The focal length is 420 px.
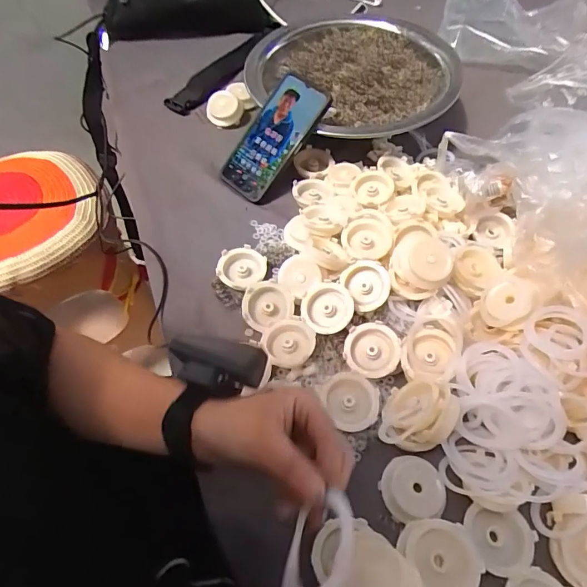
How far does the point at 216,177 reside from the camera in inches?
22.14

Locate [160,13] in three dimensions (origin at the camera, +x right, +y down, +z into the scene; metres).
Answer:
(-0.249, -0.526, 0.789)

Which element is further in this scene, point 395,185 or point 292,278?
point 395,185

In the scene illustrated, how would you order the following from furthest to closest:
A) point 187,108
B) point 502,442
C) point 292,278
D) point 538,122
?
point 187,108, point 538,122, point 292,278, point 502,442

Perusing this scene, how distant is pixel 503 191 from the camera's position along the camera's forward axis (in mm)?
514

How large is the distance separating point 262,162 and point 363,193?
0.135 metres

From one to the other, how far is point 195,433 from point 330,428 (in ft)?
0.299

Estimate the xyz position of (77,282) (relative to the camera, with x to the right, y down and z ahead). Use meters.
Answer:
(-0.396, -0.020, 0.771)

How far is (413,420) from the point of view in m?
0.356

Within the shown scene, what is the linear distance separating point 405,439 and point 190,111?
1.826 ft

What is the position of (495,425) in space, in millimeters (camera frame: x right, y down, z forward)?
(179, 117, 373)

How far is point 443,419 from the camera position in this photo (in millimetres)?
355

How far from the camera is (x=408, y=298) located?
1.440 ft

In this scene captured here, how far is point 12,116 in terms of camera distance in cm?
77.1

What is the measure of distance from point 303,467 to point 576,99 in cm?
56.5

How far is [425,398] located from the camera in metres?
0.364

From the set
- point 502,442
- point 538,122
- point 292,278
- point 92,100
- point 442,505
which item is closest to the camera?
point 442,505

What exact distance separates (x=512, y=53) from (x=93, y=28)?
2.433ft

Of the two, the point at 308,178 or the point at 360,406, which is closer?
the point at 360,406

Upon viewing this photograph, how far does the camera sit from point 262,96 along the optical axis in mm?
594

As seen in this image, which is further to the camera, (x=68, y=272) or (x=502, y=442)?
(x=68, y=272)

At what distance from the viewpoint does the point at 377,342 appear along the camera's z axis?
1.397 ft
